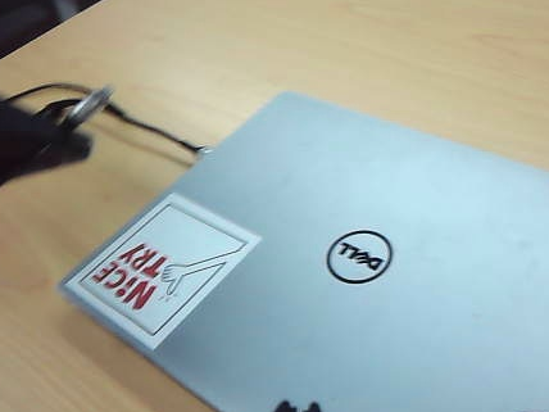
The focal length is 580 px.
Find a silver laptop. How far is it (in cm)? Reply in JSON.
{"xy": [430, 286], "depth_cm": 32.4}
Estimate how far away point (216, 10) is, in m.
0.654
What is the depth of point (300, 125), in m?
0.445
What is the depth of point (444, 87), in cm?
48.7
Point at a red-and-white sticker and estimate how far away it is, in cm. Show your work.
Location: (171, 259)
Opposite edges: (109, 317), (213, 213)
Size in the image = √((213 - 109)² + (317 - 213)²) = 147 px
True size ≈ 9.0 cm
Distance = focal length × true size / size in the image = 580 × 9.0 / 147 = 35.5 cm
